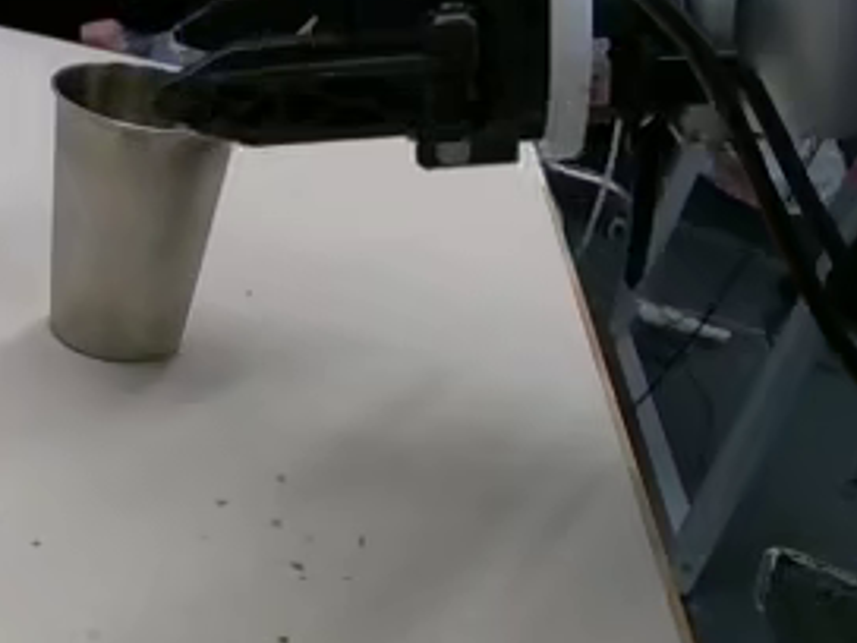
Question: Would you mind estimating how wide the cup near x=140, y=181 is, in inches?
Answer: 2.0 inches

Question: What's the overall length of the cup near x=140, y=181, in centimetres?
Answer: 10.0 centimetres

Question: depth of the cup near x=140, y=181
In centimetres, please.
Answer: 38.1 centimetres

